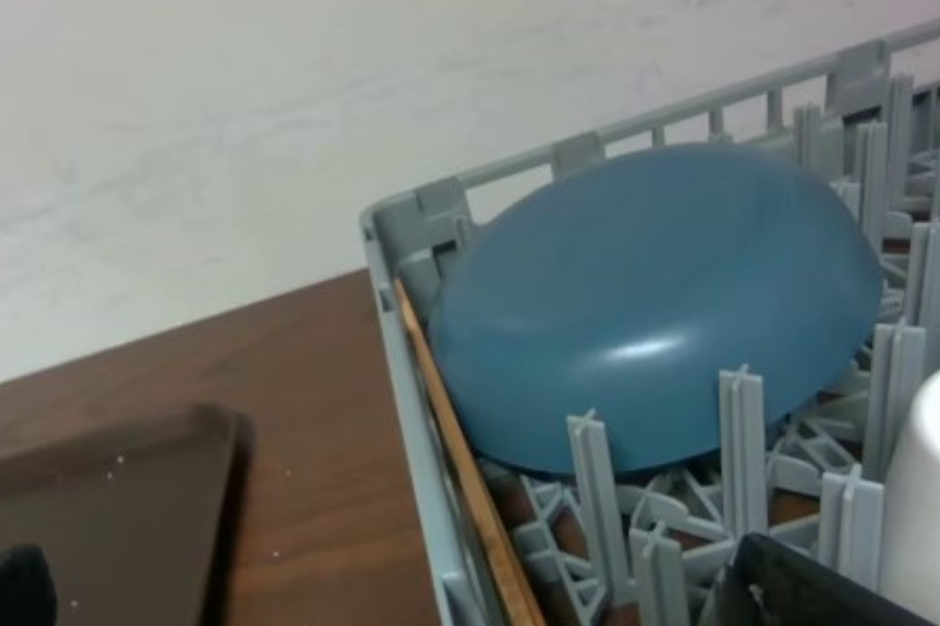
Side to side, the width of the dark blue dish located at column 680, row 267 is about 172 millimetres.
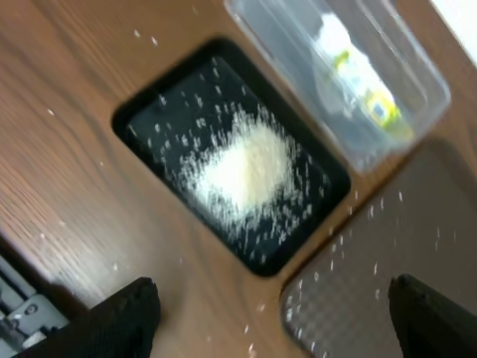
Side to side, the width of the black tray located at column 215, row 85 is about 196 millimetres.
